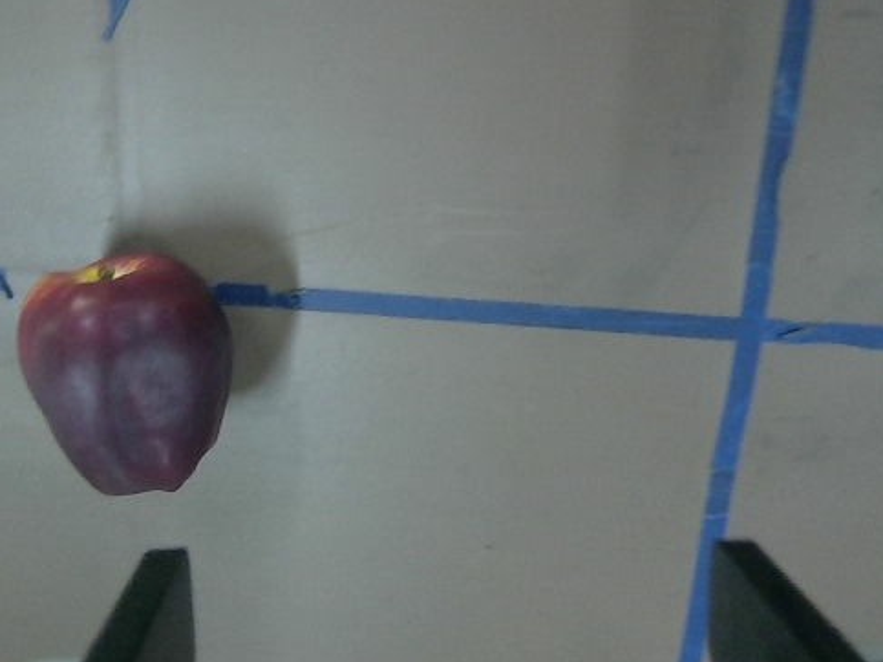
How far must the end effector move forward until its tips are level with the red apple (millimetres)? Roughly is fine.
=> 135
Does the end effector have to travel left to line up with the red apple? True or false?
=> true
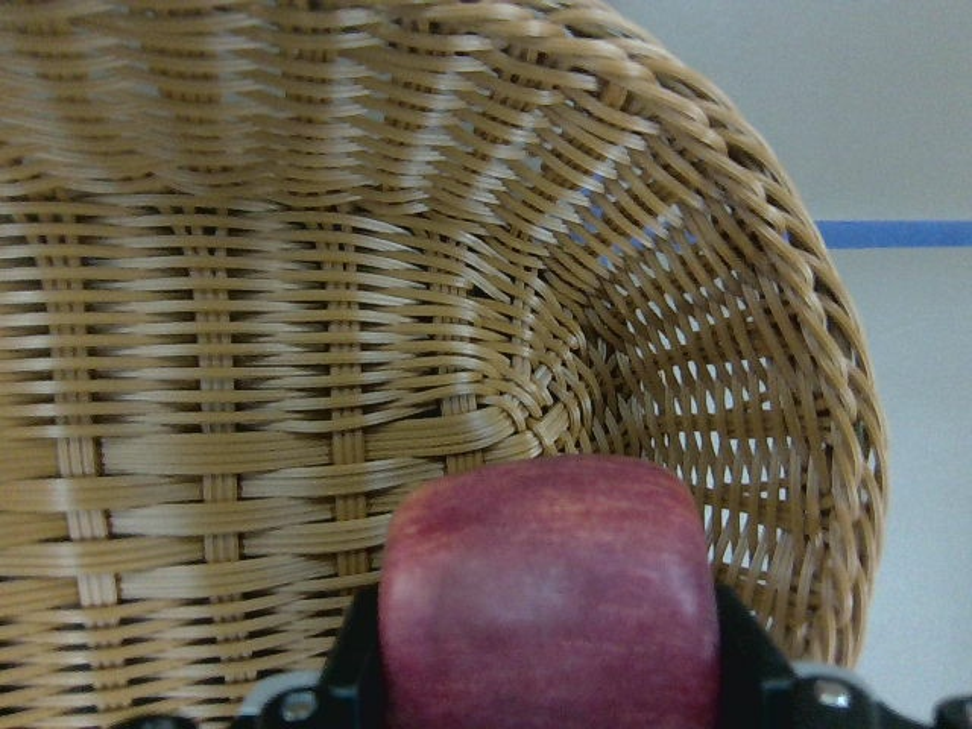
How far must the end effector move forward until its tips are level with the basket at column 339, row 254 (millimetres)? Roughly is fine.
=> 45
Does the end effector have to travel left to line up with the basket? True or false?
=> true
